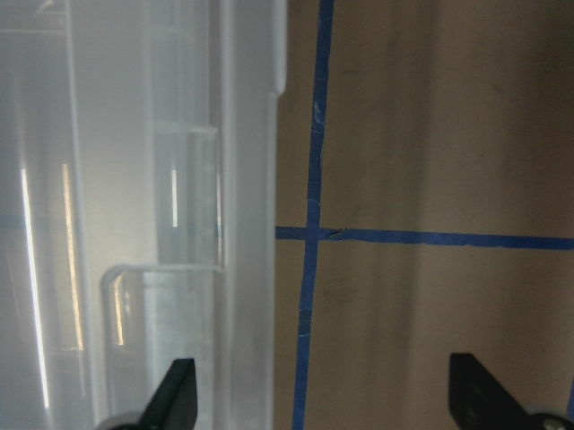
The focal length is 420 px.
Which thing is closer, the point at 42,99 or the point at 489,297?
the point at 42,99

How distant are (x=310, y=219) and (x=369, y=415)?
0.177 meters

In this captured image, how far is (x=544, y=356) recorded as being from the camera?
13.68 inches

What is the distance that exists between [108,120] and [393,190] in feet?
0.661

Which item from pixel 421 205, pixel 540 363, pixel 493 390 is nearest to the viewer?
pixel 493 390

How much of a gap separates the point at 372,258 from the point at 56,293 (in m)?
0.237

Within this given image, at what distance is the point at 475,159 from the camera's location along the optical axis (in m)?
0.313

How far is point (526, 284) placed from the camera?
1.097 feet

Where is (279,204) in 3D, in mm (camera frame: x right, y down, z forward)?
(-7, -8, 315)

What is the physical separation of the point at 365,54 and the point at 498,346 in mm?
257

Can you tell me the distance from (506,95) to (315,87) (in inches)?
5.53

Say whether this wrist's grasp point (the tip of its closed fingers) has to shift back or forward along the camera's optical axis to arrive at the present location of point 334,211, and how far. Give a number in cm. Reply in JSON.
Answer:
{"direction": "forward", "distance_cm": 15.7}

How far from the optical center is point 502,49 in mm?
298

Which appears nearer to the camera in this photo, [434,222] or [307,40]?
[307,40]

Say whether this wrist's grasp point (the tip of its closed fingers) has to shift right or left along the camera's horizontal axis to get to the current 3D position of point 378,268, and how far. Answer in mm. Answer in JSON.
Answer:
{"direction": "right", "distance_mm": 59}

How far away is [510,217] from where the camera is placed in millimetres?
323

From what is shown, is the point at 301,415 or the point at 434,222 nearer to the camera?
the point at 434,222

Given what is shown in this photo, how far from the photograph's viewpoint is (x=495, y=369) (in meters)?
0.348

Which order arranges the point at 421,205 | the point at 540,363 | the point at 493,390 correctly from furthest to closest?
the point at 540,363 > the point at 421,205 > the point at 493,390

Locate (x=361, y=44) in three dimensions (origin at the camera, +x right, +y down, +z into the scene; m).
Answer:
(0.051, -0.121, 0.294)

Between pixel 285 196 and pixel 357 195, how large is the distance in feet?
0.178

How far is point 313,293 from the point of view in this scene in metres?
0.329

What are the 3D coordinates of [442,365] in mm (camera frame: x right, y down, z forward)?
(127, 125, 346)

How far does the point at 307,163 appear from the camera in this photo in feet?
1.014

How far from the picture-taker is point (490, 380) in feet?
0.406

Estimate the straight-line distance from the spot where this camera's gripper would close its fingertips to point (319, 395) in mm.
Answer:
208

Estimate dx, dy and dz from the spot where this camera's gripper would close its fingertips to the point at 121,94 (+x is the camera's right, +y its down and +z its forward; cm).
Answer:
(-9.7, -11.9, 5.2)
